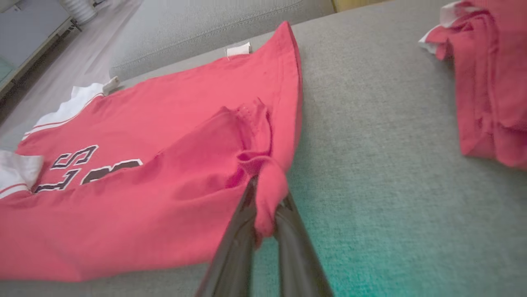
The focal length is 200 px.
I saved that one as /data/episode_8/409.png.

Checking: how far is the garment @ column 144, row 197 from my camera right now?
5.7 in
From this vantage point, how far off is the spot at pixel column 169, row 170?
5.9 in
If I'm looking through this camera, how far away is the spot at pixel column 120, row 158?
7.4 in
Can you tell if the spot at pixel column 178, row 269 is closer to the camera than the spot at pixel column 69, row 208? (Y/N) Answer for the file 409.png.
Y
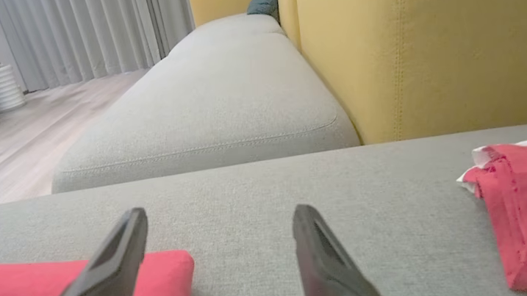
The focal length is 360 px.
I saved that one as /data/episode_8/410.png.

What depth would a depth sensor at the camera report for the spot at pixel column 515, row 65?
19.5 in
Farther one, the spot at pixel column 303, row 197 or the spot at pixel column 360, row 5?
the spot at pixel column 360, row 5
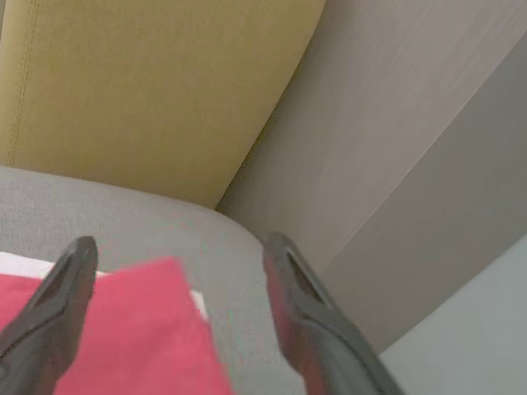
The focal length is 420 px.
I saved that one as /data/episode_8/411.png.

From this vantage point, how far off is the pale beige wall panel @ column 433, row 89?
14.7 in
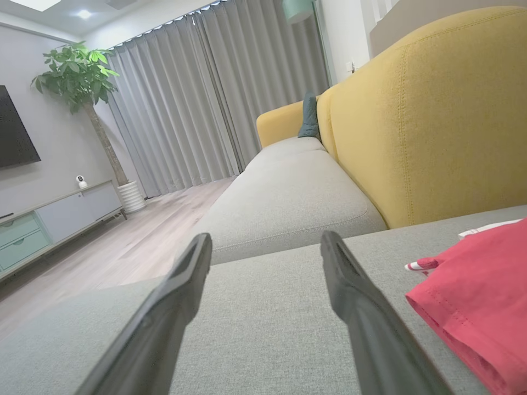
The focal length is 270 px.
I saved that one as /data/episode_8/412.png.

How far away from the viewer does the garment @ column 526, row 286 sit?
7.0 in
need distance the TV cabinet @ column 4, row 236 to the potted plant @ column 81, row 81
76.6 in
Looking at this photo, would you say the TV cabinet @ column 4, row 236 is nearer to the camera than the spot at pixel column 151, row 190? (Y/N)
Y
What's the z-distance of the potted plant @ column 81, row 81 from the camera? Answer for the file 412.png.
119.3 in
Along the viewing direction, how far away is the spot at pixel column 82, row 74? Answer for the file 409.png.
57.9 in
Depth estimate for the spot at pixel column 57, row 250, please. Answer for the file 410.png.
11.5 in
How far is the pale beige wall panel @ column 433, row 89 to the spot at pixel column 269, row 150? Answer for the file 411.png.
8.0 in
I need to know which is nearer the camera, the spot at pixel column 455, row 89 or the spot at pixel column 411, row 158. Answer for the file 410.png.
the spot at pixel column 411, row 158
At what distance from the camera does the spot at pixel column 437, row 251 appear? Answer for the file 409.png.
3.9 in
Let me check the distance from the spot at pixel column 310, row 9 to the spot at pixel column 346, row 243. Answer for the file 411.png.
9.3 in
